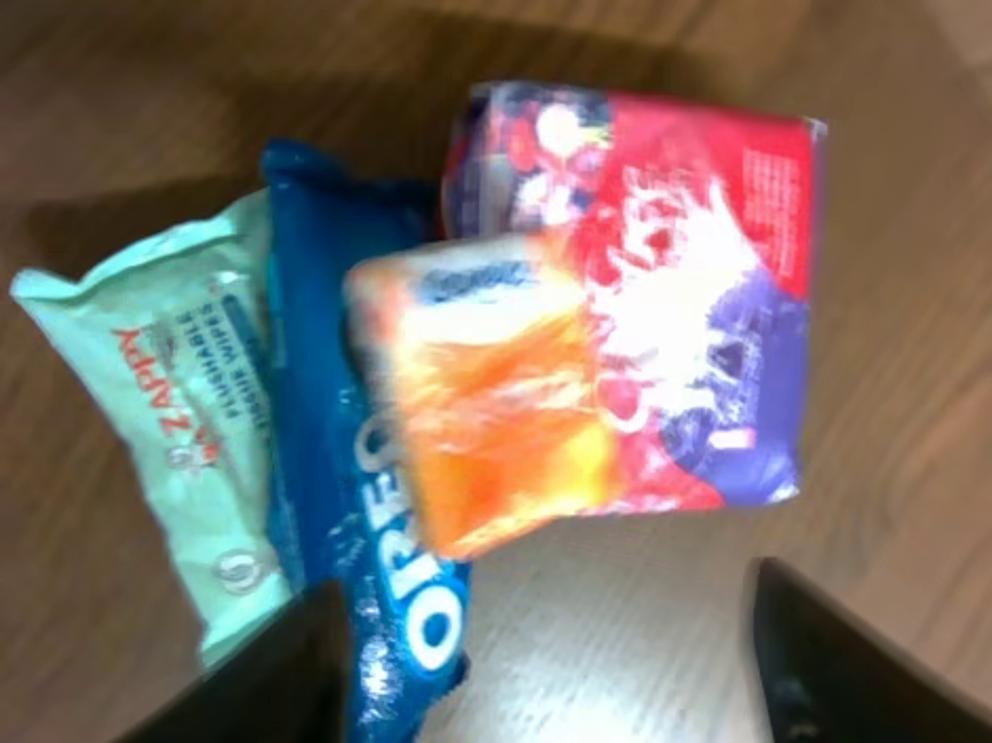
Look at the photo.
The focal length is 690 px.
How far forward until the jaws are level with the blue Oreo pack? No need to be exact.
Answer:
The blue Oreo pack is 0.09 m ahead.
how far do the fingers have to go forward to get to the green packet
No need to be exact.
Answer:
It's 0.10 m.
Can you confirm the blue Oreo pack lies to the right of the end effector? Write 1 for yes and 0 for no.
Answer:
0
what sideways move puts the gripper in line with the green packet? No need to be exact.
Answer:
Should be 0.10 m left.
